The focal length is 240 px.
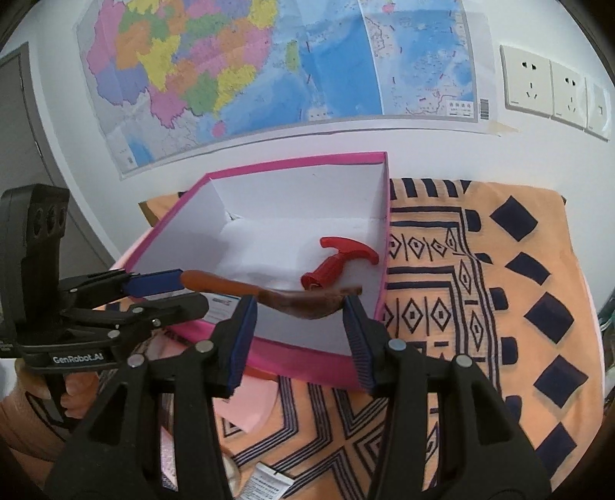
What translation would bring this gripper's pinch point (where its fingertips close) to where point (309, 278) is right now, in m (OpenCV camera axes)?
(0.011, 0.003, 0.122)

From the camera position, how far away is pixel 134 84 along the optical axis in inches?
13.58

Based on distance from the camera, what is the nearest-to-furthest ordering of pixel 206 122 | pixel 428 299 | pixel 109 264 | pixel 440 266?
pixel 428 299
pixel 440 266
pixel 206 122
pixel 109 264

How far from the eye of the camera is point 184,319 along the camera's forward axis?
13.3 centimetres

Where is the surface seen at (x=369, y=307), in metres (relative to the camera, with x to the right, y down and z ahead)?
(0.074, 0.068, 0.230)

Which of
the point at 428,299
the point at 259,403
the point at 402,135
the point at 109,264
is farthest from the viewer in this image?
the point at 109,264

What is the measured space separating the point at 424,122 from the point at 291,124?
0.621 ft

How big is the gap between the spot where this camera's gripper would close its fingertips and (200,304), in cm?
6.7

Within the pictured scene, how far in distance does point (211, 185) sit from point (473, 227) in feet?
1.355

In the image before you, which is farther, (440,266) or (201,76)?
(201,76)

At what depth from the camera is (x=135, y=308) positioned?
11.2 centimetres

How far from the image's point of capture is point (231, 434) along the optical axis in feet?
0.534

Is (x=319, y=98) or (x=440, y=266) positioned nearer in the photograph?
(x=440, y=266)

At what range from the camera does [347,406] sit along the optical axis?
0.546 ft

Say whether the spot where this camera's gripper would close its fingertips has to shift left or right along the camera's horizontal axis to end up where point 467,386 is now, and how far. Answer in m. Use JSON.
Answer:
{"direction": "right", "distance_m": 0.051}

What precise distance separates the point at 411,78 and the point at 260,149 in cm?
26.0

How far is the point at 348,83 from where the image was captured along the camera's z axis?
249mm

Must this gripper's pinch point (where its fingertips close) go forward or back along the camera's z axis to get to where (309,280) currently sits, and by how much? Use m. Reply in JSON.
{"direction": "forward", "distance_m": 0.125}

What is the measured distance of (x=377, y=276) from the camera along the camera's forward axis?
0.838 feet

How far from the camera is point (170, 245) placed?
0.309 meters

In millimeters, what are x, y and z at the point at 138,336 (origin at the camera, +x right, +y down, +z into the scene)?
(-86, 51, 99)

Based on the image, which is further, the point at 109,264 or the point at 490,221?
the point at 109,264

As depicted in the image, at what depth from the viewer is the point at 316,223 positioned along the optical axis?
358mm

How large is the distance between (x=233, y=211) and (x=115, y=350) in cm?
35.3

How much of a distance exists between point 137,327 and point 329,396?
16.8 centimetres

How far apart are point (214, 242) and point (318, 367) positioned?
317 millimetres

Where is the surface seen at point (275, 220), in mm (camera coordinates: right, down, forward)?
(-37, -36, 392)
